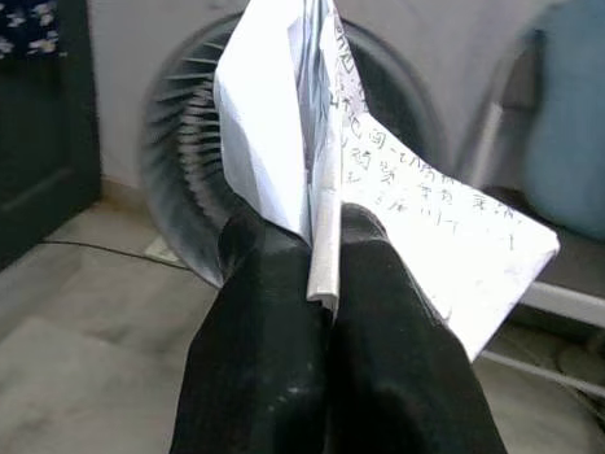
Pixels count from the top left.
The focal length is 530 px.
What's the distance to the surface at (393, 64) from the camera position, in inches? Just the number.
15.9

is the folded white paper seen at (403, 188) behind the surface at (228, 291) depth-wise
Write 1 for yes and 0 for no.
1

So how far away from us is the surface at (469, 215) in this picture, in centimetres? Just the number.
12.3

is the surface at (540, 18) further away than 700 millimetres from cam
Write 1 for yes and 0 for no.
1

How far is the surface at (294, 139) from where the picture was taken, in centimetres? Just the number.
8.4

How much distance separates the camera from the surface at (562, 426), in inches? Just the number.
41.7

